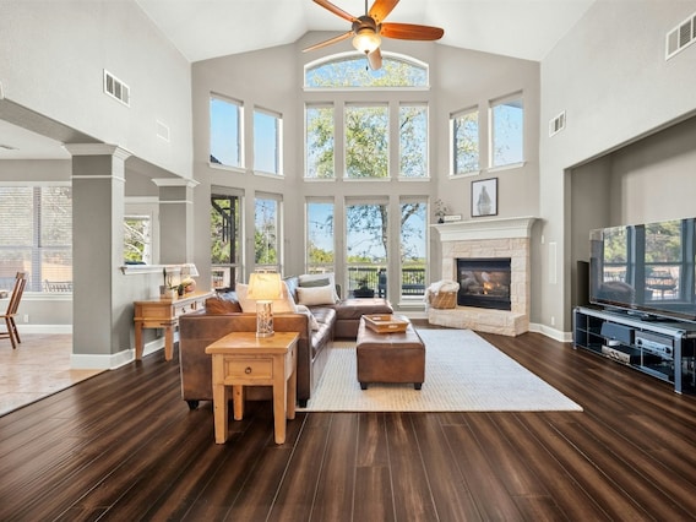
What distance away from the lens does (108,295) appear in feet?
14.6

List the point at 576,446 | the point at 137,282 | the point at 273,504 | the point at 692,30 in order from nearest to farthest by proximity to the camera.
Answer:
the point at 273,504
the point at 576,446
the point at 692,30
the point at 137,282

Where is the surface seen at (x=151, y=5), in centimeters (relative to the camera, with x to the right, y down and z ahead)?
(-247, -322, 507)

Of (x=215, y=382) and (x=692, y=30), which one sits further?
(x=692, y=30)

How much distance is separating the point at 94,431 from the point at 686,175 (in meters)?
5.93

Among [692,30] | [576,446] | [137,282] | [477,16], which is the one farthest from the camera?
[477,16]

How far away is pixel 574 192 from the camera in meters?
5.46

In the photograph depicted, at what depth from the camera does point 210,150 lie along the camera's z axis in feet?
22.2

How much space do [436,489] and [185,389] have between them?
212cm

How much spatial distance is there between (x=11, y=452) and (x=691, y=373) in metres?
5.50

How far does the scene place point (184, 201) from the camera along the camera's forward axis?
20.7ft

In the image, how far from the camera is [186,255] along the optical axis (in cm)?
628

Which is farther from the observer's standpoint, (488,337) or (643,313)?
(488,337)

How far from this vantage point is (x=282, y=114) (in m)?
7.67

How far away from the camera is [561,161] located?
18.0 ft

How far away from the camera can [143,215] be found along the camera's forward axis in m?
6.62

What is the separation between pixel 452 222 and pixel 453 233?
0.69ft

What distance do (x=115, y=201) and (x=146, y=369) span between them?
189cm

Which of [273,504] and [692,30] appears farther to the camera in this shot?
[692,30]

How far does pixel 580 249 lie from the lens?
5.47 metres

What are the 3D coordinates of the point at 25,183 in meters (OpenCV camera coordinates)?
(-5.21, -1.26, 6.60)

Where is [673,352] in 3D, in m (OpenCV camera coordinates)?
(2.93, 0.82, 3.44)

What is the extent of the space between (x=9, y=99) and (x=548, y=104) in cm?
643
